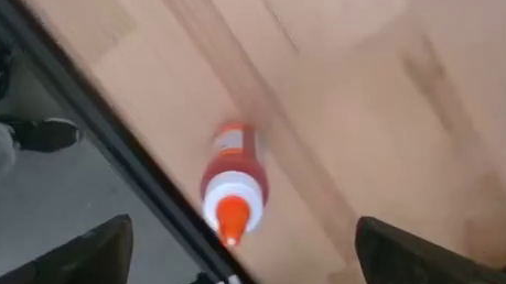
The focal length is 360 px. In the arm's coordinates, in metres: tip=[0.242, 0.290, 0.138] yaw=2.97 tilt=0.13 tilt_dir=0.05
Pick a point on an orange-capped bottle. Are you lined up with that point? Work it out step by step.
Orange-capped bottle: at (232, 186)
Where the gripper would land: (261, 118)
Offset right in the image ≈ -0.011 m
Offset up in the image ≈ -0.008 m
Image right, in the arm's axes = (cos(yaw), sin(yaw)) = (cos(2.97), sin(2.97)) = (-0.985, 0.171)
Image up, in the arm's axes = (-sin(yaw), cos(yaw)) = (-0.171, -0.985)
Move = offset right × image right + offset up × image up = -0.011 × (-0.985, 0.171) + (-0.008) × (-0.171, -0.985) = (0.012, 0.006) m
New position = tip + move = (0.242, 0.290) + (0.012, 0.006) = (0.254, 0.296) m
Length of the move = √(0.012² + 0.006²) = 0.013 m
Lined up (within 0.02 m)? 0.013 < 0.02, so yes
